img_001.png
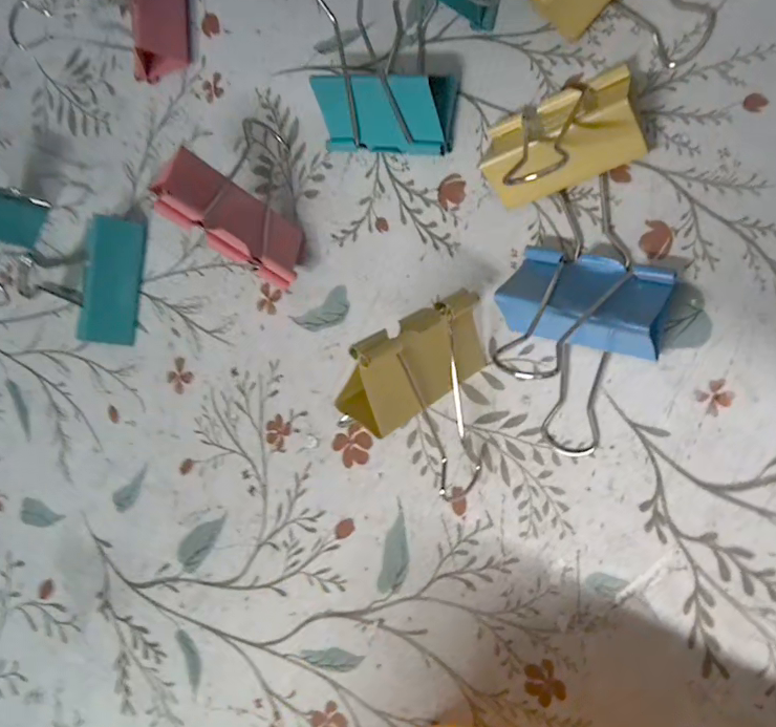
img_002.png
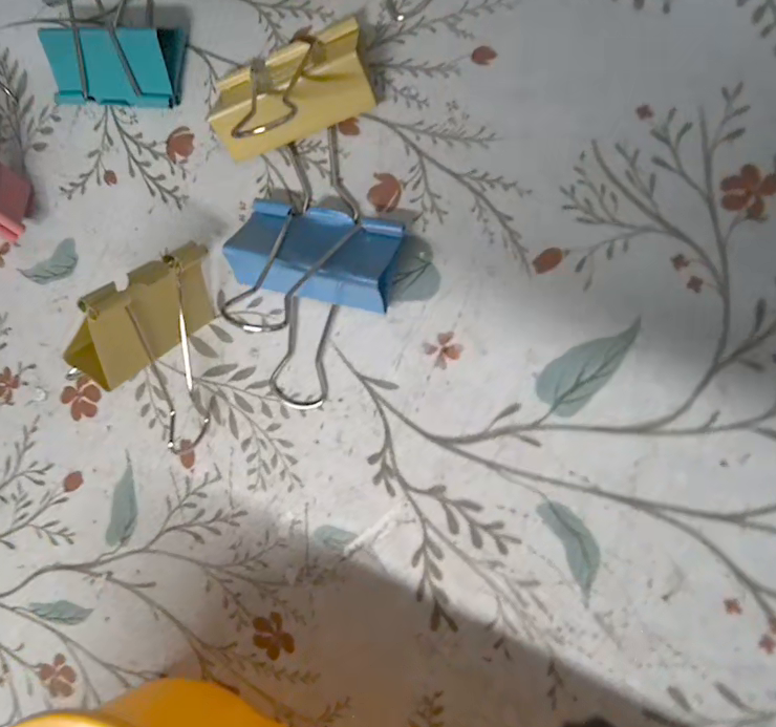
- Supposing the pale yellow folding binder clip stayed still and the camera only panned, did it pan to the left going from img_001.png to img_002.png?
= no
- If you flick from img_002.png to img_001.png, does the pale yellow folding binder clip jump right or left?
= right
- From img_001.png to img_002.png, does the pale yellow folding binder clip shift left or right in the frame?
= left
